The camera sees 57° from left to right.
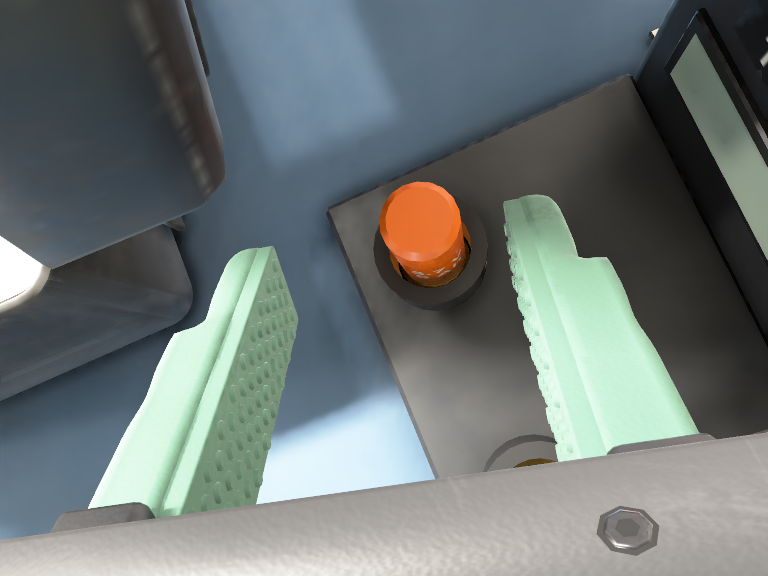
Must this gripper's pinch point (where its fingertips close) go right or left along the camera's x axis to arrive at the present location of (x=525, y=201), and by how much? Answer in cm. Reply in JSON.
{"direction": "right", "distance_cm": 2.6}

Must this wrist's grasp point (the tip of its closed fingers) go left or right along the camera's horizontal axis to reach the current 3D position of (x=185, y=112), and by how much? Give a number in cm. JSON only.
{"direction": "left", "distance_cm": 4.4}

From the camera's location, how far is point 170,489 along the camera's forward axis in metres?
0.092

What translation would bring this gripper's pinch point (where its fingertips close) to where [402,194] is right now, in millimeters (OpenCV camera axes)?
(3, -25, 73)

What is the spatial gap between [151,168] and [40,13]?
0.195ft

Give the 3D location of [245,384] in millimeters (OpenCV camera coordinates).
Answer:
(-23, 16, 117)

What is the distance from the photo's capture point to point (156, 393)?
11.2cm

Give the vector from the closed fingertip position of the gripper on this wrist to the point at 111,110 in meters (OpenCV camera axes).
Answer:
(-0.053, -0.027, -0.023)

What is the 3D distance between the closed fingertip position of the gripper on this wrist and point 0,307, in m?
0.124

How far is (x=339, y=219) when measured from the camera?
0.298m

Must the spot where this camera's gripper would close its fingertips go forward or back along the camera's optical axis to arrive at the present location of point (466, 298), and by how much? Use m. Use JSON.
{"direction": "forward", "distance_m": 0.129}

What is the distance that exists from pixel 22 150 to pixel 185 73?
33 millimetres

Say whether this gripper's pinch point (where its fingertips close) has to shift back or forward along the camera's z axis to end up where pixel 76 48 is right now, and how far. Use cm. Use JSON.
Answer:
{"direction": "back", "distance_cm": 4.3}

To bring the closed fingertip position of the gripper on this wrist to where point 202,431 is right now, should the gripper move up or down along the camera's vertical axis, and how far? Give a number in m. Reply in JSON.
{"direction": "down", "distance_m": 0.026}

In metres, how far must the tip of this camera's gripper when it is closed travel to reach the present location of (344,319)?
0.163

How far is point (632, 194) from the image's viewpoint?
0.927ft

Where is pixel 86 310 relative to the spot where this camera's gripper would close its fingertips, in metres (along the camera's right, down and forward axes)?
(-0.103, 0.013, 0.084)

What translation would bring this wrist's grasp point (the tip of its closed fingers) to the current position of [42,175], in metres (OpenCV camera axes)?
(-0.071, -0.017, -0.013)

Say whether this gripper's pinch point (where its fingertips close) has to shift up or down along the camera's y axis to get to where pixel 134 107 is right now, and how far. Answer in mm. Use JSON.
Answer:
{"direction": "up", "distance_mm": 28}
